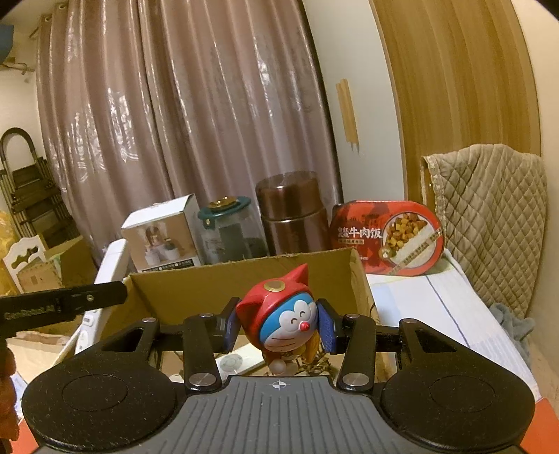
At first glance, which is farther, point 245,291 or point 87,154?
point 87,154

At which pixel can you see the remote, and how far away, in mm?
[108,269], 187 mm

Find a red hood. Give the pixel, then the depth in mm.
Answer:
[256,302], 122 mm

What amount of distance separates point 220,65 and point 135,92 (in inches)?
20.44

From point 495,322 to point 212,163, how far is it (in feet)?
4.431

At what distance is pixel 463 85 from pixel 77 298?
70.9 centimetres

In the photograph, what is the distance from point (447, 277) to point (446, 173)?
20.2cm

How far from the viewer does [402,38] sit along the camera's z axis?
36.3cm

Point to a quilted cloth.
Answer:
[489,210]

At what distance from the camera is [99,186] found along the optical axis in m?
1.344

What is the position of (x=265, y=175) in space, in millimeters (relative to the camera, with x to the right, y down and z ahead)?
(-67, -343, 1319)

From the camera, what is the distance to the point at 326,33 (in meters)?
0.741

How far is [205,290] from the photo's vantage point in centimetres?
35.0

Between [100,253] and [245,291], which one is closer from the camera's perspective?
[245,291]

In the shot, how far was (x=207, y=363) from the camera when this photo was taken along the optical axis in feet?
0.211

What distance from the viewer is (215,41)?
1.016 m

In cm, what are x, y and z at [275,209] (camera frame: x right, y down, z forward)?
(-0.6, -5.2, 42.2)

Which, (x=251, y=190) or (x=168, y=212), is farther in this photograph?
(x=251, y=190)

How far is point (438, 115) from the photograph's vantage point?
0.428 m

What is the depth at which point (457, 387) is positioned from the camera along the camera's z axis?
1.79 inches
